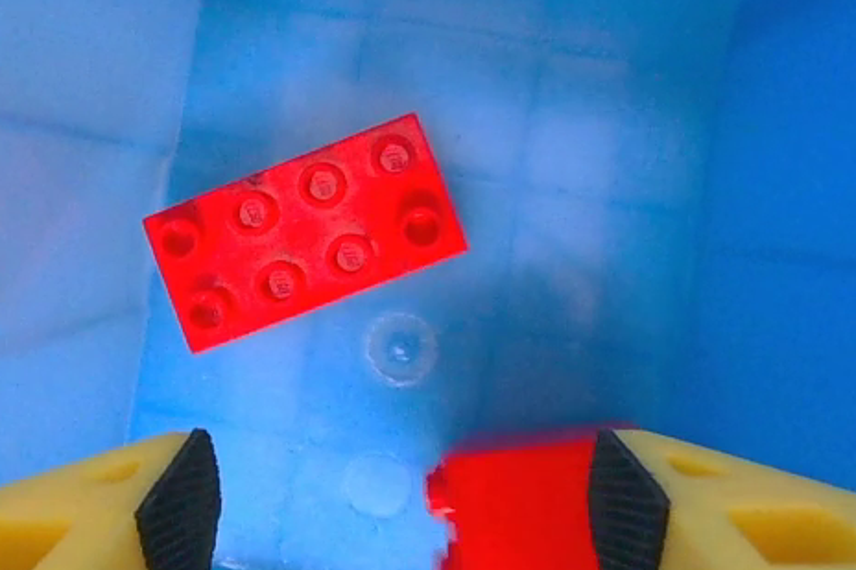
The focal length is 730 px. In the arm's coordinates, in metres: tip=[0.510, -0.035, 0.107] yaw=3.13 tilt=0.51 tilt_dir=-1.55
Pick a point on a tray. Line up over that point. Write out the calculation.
Tray: at (834, 216)
Spot straight below the gripper: (408, 364)
Error right in the picture ≈ 0.069 m
Error up in the picture ≈ 0.033 m
Picture right, in the arm's axes = (cos(yaw), sin(yaw)) = (cos(3.13), sin(3.13)) = (-1.000, 0.012)
Picture up, in the arm's axes = (-sin(yaw), cos(yaw)) = (-0.012, -1.000)
Move = error right · picture right + error up · picture up = 0.069 · (-1.000, 0.012) + 0.033 · (-0.012, -1.000) = (-0.069, -0.032) m
New position = tip + move = (0.510, -0.035) + (-0.069, -0.032) = (0.441, -0.067) m
Length of the move = √((-0.069)² + (-0.032)²) = 0.076 m
Already lined up (within 0.02 m)? 0.076 ≥ 0.02, so no
